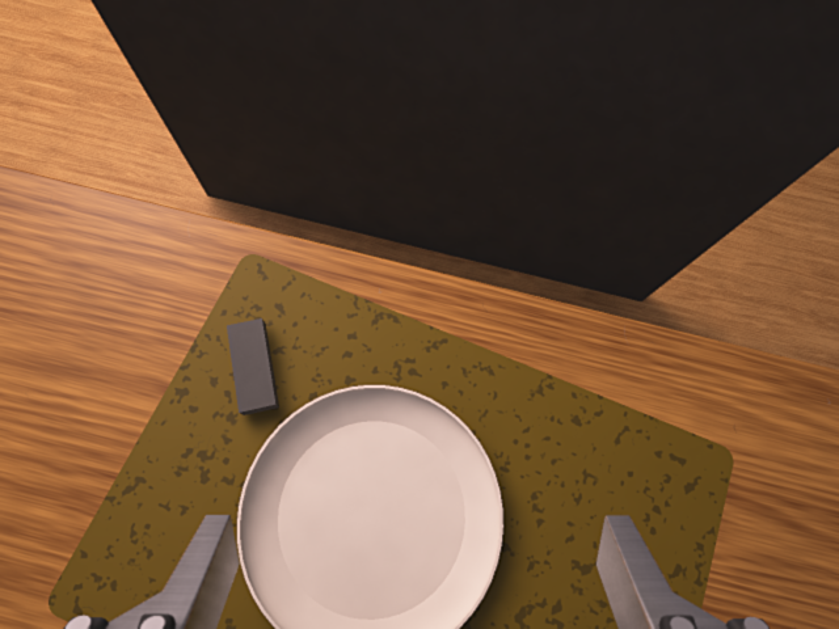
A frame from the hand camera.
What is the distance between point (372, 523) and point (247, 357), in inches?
approximately 6 inches
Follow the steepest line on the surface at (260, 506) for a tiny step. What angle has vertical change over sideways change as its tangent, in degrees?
approximately 25 deg
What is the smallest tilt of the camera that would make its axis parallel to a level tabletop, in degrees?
approximately 72 deg
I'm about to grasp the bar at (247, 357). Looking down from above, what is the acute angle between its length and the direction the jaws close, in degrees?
approximately 76 deg
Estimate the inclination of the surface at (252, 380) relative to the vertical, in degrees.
approximately 90 deg
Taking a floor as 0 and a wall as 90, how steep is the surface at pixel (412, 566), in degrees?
approximately 0 deg
